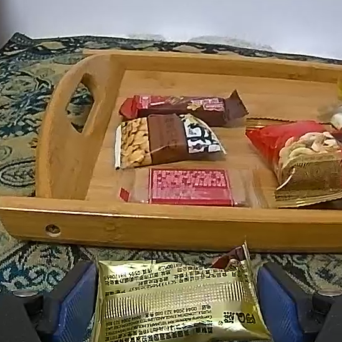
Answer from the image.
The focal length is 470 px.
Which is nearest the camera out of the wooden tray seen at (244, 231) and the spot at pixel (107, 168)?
the wooden tray seen at (244, 231)

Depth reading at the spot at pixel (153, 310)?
14.5 centimeters

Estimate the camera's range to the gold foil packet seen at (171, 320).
14.2 centimeters

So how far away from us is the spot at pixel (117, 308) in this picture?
14.6 centimeters

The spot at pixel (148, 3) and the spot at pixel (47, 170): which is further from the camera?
the spot at pixel (148, 3)

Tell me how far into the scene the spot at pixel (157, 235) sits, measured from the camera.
23.5 centimeters

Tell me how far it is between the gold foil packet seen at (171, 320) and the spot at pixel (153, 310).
0.7 centimeters

